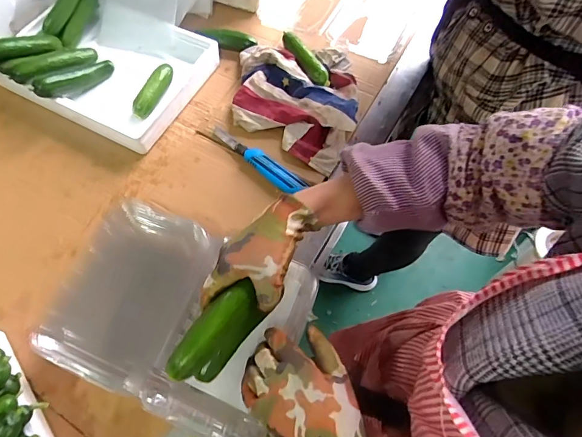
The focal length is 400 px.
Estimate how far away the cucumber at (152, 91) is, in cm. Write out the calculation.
Endpoints: (170, 65), (135, 117)
True span ≈ 11.1 cm
Apparent span = √((170 - 135)² + (117 - 65)²) = 63 px
Depth = focal length × true span / apparent span = 400 × 11.1 / 63 = 70.5 cm
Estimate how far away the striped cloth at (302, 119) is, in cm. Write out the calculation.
Endpoints: (327, 48), (326, 176)
True span ≈ 21.9 cm
Apparent span = √((327 - 326)² + (176 - 48)²) = 128 px
Depth = focal length × true span / apparent span = 400 × 21.9 / 128 = 68.4 cm
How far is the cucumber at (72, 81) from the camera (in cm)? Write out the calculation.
Endpoints: (31, 89), (114, 68)
True span ≈ 15.2 cm
Apparent span = √((114 - 31)² + (89 - 68)²) = 86 px
Depth = focal length × true span / apparent span = 400 × 15.2 / 86 = 70.7 cm
